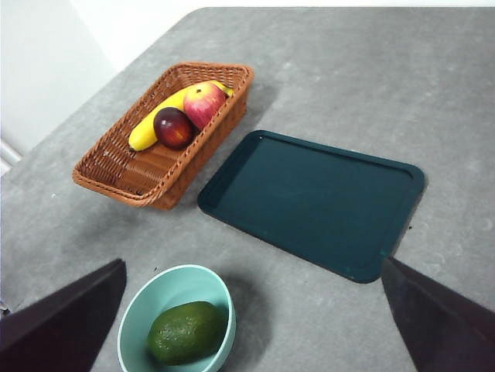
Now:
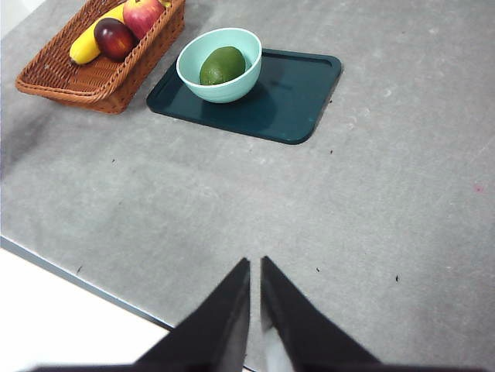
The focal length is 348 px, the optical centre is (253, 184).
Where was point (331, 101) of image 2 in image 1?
[411, 226]
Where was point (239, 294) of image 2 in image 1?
on the gripper
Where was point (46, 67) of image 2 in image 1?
[105, 153]
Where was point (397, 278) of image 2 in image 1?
out of view
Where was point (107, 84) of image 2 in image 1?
[156, 188]
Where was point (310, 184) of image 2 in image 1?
[379, 349]
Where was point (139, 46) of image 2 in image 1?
[194, 143]
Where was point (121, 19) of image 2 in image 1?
[181, 108]
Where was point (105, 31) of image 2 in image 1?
[164, 122]
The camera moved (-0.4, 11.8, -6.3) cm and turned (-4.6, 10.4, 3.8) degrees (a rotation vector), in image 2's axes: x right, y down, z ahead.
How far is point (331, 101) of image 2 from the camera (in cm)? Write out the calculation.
In image 1: (411, 226)
Lens distortion: small
Without the rotation = (411, 226) rotated by (4.6, -10.4, -3.8) degrees = (341, 188)
Parallax in y = 188 − 101 = 87 px
Pixels from centre = 188 − 184 = 4 px
Depth = (focal length × move down − pixels from centre × move ahead) / parallax = (348 × 11.8 − 4 × (-6.3)) / 87 = (4106.4 − (-25.2)) / 87 = 4131.6 / 87 = 47.5 cm
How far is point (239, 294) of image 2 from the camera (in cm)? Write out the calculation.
In image 1: it moves with the camera, so can't triangulate
Depth by eye ≈ 9.4 cm
